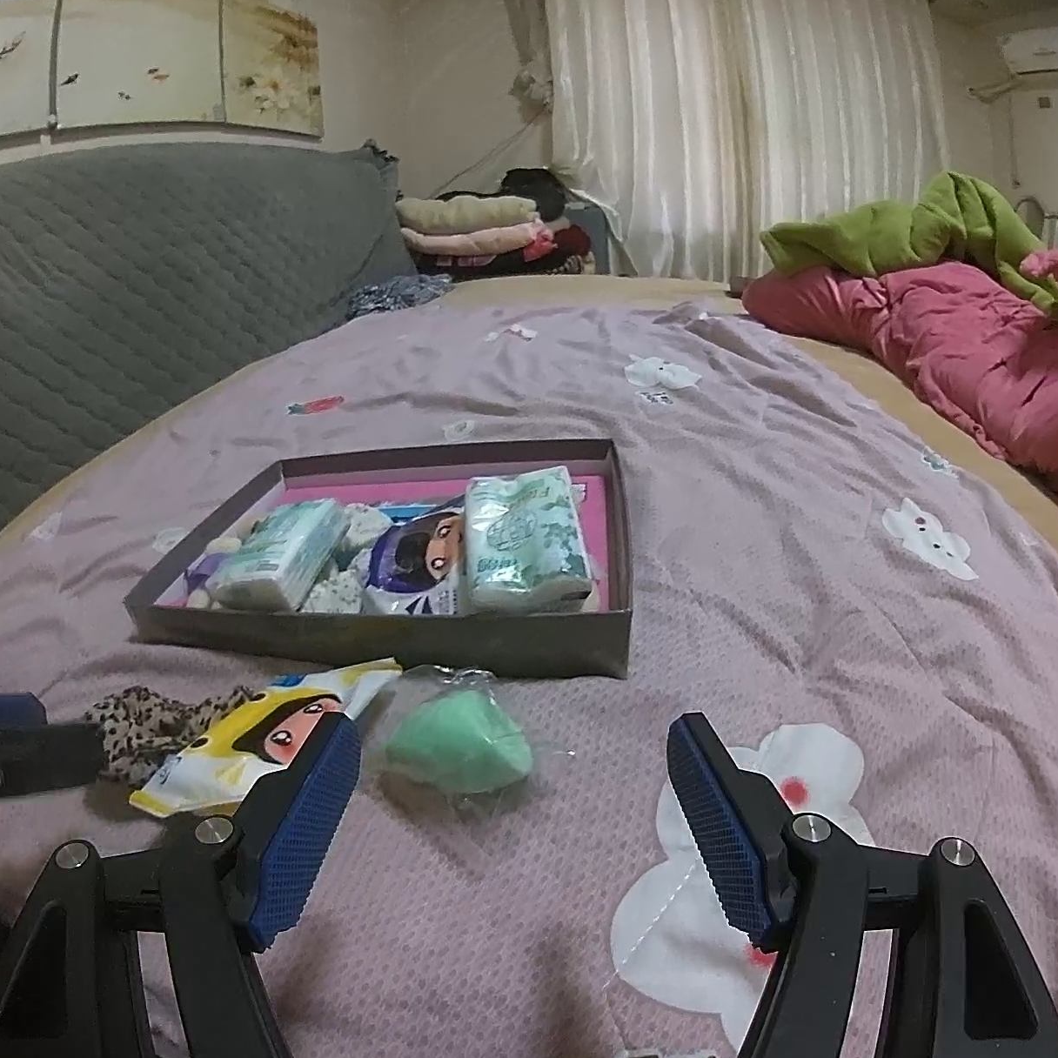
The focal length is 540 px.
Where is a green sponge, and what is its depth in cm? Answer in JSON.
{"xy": [457, 742], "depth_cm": 19.3}
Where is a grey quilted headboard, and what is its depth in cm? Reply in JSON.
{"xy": [137, 244], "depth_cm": 62.9}
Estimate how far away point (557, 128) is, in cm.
199.9
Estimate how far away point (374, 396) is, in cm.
63.0
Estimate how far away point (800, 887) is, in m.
0.063
